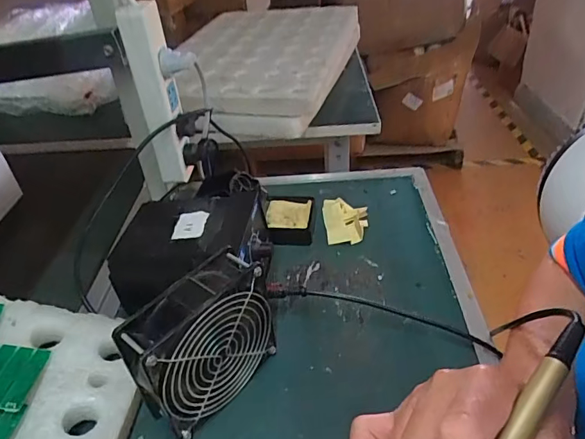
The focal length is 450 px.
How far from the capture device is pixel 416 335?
44.6 centimetres

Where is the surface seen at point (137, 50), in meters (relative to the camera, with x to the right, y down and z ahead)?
(-0.175, -0.191, 0.510)

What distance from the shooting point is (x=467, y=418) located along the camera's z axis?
198 millimetres

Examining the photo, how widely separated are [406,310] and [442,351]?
2.15 inches

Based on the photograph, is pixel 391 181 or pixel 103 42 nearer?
pixel 103 42

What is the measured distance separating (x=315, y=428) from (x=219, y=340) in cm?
11.5

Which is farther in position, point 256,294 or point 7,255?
point 7,255

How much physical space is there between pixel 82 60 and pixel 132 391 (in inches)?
14.16

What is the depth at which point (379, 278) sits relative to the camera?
0.505 metres

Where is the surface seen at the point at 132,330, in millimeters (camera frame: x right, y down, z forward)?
(-118, 82, 333)

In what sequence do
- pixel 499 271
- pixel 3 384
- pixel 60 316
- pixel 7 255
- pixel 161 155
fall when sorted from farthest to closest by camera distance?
pixel 499 271, pixel 7 255, pixel 161 155, pixel 60 316, pixel 3 384

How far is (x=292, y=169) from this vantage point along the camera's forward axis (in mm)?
1056

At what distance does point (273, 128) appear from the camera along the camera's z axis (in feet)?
2.575

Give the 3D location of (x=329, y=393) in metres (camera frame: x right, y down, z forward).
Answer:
(0.033, 0.157, 0.407)

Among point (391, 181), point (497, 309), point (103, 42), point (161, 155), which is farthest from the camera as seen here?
point (497, 309)

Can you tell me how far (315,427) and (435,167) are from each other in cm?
184.1

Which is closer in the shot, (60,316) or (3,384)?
(3,384)

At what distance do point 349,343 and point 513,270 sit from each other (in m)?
1.317

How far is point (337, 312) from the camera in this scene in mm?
470

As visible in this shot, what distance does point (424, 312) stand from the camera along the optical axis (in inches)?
18.05

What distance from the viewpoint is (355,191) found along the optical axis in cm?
64.7

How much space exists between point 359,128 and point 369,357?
49.1 cm

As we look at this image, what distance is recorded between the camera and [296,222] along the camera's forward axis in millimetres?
564
